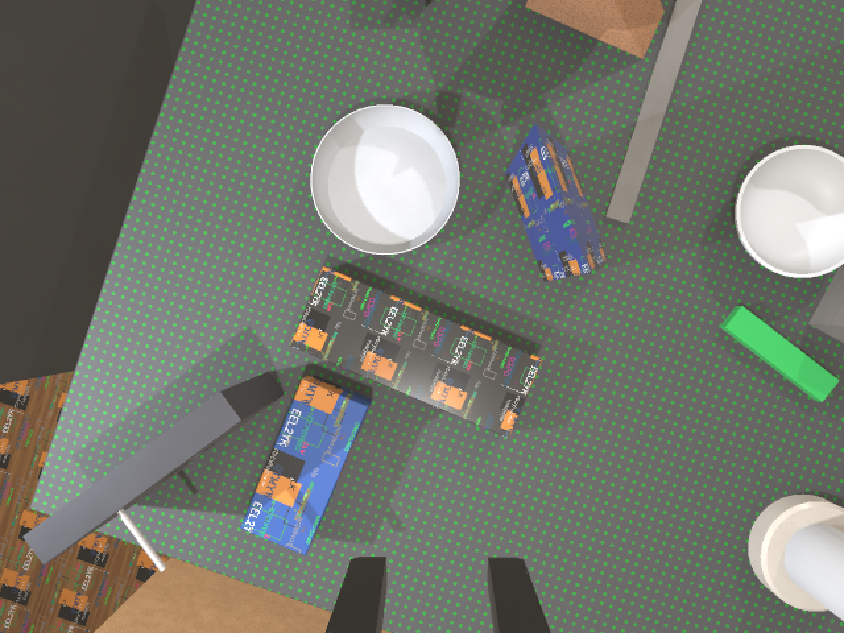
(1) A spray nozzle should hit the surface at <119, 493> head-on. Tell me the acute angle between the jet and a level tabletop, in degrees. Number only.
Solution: 90
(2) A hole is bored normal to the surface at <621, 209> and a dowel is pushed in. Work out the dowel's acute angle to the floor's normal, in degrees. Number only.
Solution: 0
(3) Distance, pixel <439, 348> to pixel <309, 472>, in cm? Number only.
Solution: 14.1
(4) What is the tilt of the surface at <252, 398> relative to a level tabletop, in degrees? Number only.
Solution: 90
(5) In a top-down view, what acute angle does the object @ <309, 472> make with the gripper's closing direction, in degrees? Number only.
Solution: 67
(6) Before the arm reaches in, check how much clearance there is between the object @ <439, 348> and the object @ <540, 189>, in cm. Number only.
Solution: 6.0
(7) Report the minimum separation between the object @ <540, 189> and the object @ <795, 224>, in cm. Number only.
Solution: 9.9
